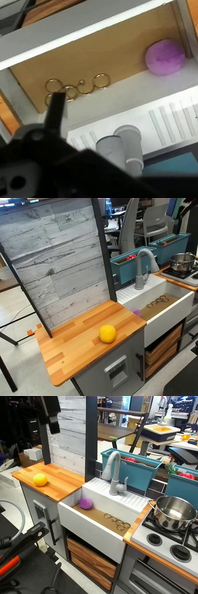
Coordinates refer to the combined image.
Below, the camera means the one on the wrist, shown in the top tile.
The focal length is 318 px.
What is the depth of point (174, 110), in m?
0.545
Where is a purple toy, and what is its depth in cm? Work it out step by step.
Position in the image: (165, 57)
Edge pixels: (146, 64), (183, 51)
Span in pixels = √((183 − 146)² + (64 − 51)²) = 39 px
True span ≈ 7.3 cm
Depth = focal length × true span ÷ span in pixels = 318 × 7.3 ÷ 39 = 59.5 cm
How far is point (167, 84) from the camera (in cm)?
56.0
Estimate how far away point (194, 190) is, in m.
0.091
